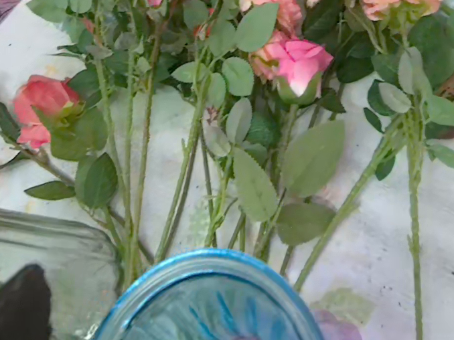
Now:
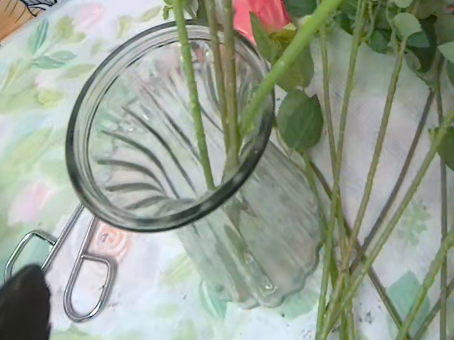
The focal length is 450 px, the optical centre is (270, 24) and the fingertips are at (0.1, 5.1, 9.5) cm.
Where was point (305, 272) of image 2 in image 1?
[106, 314]
